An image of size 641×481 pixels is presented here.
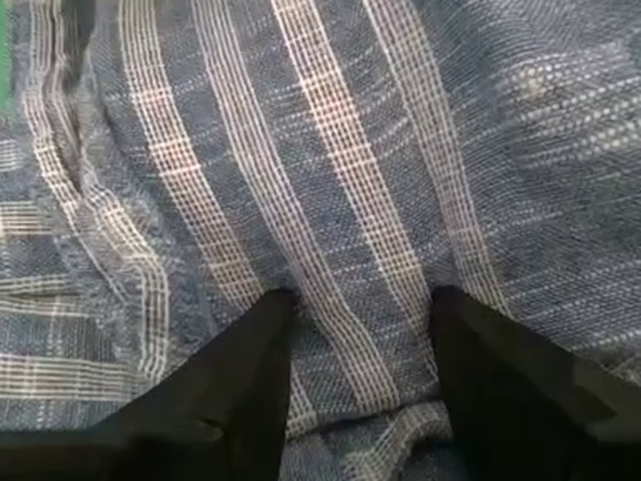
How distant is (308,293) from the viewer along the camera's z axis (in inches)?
4.23

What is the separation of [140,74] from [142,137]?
0.045ft

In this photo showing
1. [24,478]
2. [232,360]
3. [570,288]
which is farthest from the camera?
[570,288]

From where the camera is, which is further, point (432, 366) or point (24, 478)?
point (432, 366)

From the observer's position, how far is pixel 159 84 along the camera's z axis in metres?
0.109

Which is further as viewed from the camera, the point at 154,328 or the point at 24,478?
the point at 154,328

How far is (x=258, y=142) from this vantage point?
0.104 m

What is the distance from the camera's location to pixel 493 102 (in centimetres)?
9.1

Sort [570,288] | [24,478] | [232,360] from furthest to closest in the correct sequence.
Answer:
[570,288]
[232,360]
[24,478]

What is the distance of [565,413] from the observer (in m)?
0.062

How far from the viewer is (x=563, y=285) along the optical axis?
0.099 m

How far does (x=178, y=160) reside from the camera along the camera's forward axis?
0.107m

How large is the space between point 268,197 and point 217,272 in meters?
0.019

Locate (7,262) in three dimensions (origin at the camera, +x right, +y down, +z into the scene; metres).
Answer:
(-0.069, 0.005, 0.117)

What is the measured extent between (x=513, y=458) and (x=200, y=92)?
0.084 m

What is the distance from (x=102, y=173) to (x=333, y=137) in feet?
0.164

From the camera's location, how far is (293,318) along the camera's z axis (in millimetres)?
107

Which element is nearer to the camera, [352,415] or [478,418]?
[478,418]

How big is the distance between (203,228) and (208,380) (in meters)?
0.045

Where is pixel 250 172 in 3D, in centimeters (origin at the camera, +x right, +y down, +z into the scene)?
(-1.4, -1.3, 10.4)

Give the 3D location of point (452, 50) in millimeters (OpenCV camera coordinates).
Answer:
(23, -33, 95)

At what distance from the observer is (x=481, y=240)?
0.332 ft
